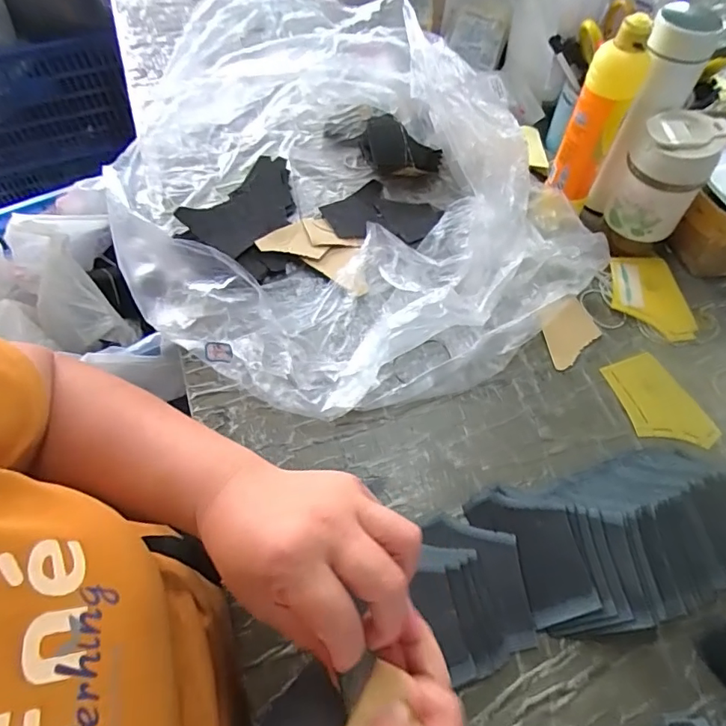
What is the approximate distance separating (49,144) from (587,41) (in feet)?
4.308

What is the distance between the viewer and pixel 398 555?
0.264 metres

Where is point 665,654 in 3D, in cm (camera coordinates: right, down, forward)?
(22.7, 21.7, 38.3)

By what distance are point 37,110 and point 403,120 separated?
111.7 cm

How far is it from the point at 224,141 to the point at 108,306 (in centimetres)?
30.7

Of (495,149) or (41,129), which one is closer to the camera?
(495,149)

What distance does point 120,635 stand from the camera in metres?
0.255

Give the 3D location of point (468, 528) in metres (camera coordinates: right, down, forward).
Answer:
(0.088, 0.135, 0.422)

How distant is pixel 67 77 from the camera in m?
1.168

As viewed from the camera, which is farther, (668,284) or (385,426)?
(668,284)

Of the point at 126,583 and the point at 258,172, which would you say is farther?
the point at 258,172

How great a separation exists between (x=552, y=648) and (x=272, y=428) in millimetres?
287

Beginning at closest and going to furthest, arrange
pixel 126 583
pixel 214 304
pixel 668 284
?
pixel 126 583
pixel 214 304
pixel 668 284

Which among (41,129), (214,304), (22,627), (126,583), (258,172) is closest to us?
(22,627)

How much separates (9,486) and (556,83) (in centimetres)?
70.7

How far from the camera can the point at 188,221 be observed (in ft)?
1.835

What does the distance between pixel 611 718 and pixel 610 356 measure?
0.309 metres

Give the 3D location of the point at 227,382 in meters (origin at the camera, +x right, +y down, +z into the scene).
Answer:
(-0.129, 0.017, 0.491)

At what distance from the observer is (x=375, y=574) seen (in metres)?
0.249

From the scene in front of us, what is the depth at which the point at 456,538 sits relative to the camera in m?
0.418

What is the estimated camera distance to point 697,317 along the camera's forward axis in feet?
1.743

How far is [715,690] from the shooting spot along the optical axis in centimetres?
36.9

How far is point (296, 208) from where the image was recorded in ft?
2.001
